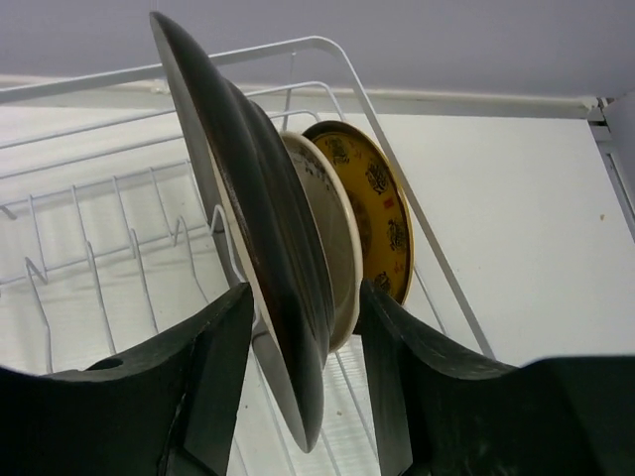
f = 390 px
Measured from the camera, the farther of the amber plate @ <382, 213> and the surface at <511, 216> is the surface at <511, 216>.
Measured in 3D, the distance from the amber plate @ <382, 213> to the surface at <187, 271> is one hundred seventy-five millimetres.
Between the surface at <543, 329> and the surface at <122, 22>, the one lying at greater depth is the surface at <543, 329>.
Of the surface at <460, 320> and the surface at <24, 265>, the lower depth value goes to the surface at <24, 265>.
In camera coordinates, the surface at <187, 271> has a depth of three hundred twenty-four millimetres.
Along the camera's viewing axis, the surface at <152, 289> is three hundred fourteen millimetres out.
The surface at <24, 265> and the surface at <152, 289> sit about ninety-eight millimetres from each other.
